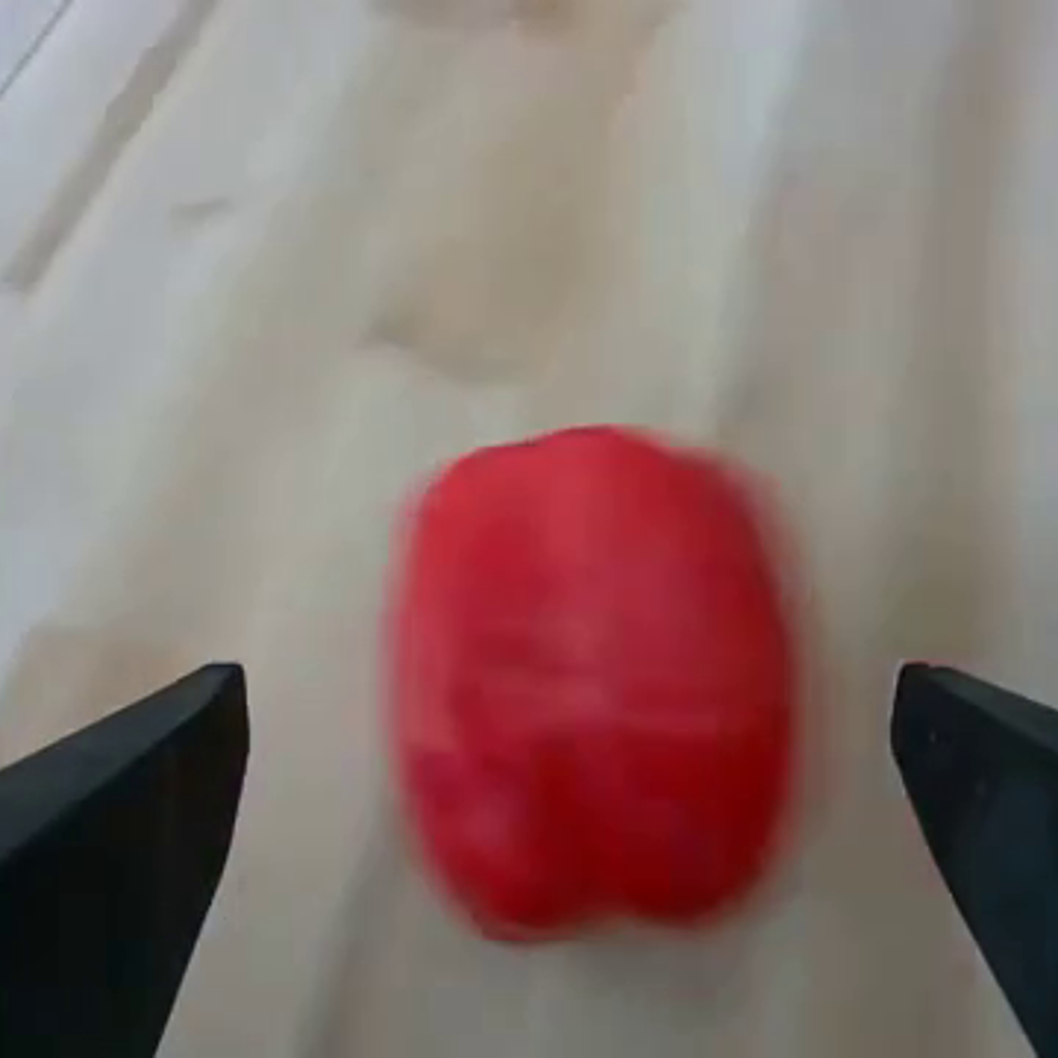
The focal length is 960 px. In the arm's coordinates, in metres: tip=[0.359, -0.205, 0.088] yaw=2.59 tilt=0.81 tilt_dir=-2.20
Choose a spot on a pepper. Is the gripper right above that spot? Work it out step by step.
Pepper: pixel (601, 677)
Going straight down, the gripper lands at: (527, 797)
Gap right in the picture ≈ 0.013 m
Gap up in the picture ≈ 0.020 m
Picture right, in the arm's axes = (cos(yaw), sin(yaw)) = (cos(2.59), sin(2.59)) = (-0.852, 0.524)
Picture up, in the arm's axes = (-sin(yaw), cos(yaw)) = (-0.524, -0.852)
Move = gap right * picture right + gap up * picture up = 0.013 * (-0.852, 0.524) + 0.020 * (-0.524, -0.852) = (-0.022, -0.010) m
Goal = tip + move = (0.359, -0.205) + (-0.022, -0.010) = (0.337, -0.215) m
Distance to move = sqrt((-0.022)^2 + (-0.010)^2) = 0.024 m
Lined up (within 0.02 m)? 0.024 >= 0.02, so no
